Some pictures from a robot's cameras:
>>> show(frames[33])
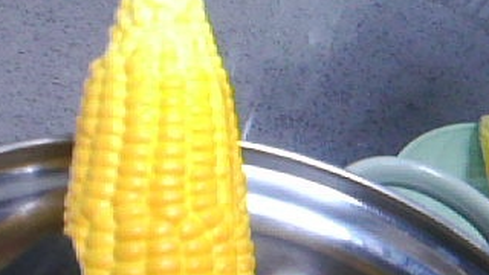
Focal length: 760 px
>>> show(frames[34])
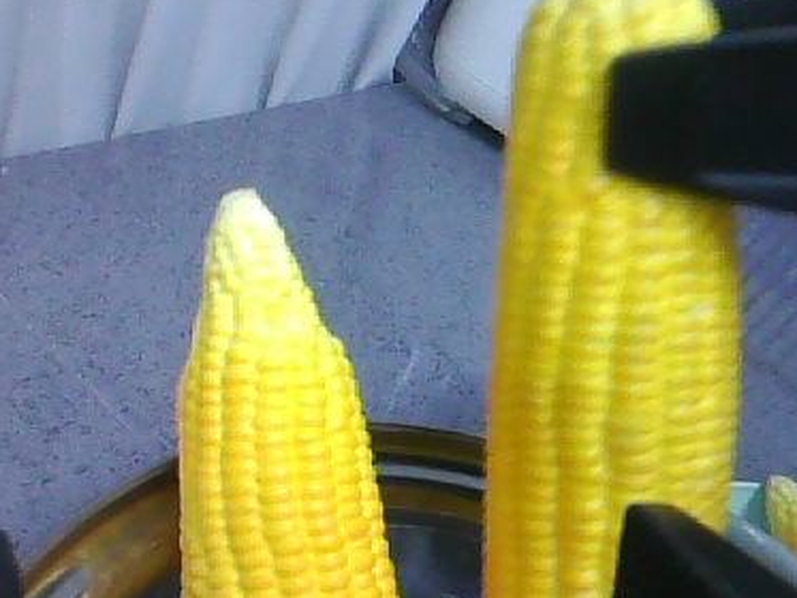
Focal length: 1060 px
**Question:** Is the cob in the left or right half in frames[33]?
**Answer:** left

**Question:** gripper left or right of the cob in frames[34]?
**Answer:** left

